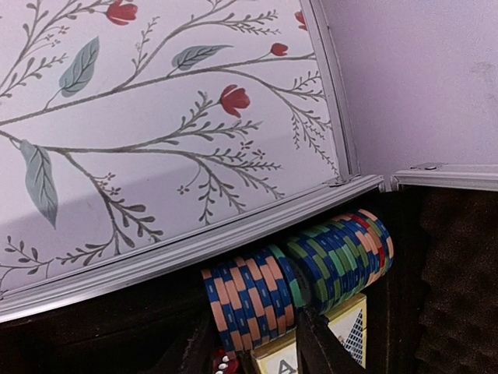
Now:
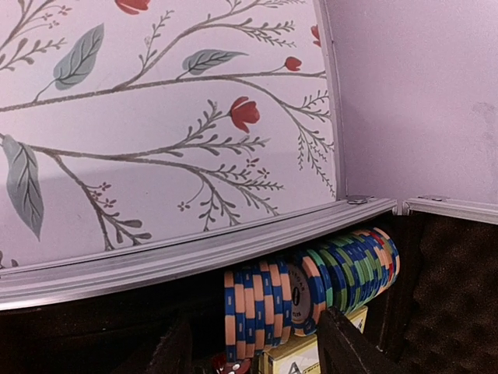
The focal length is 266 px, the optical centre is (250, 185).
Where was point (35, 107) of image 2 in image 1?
[46, 114]
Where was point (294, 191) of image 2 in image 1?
[293, 170]
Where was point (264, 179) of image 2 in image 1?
[260, 160]
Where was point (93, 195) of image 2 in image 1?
[100, 185]
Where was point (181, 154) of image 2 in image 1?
[177, 142]
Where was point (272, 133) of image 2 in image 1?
[264, 116]
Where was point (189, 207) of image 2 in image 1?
[188, 190]
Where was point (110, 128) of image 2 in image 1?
[112, 124]
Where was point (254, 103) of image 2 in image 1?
[243, 89]
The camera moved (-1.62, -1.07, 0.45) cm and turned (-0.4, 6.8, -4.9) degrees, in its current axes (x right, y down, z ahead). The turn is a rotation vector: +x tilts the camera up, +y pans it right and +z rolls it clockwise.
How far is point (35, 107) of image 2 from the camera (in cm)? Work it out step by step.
Match in image 1: (46, 114)
Lens distortion: too large to triangulate
Depth by eye ≈ 7.5 cm
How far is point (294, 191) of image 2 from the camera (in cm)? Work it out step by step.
Match in image 1: (293, 170)
Lens distortion: small
Without the rotation = (293, 170) rotated by (0.4, -6.8, 4.9) degrees = (262, 171)
Shift in x = 262 − 294 = -32 px
Pixels from centre = 262 − 250 = 12 px
Depth = (focal length × move right − pixels from centre × move ahead) / shift = (266 × (-1.62) − 12 × 0.45) / (-32) = (-430.92 − 5.4) / (-32) = -436.32 / (-32) = 13.6 cm
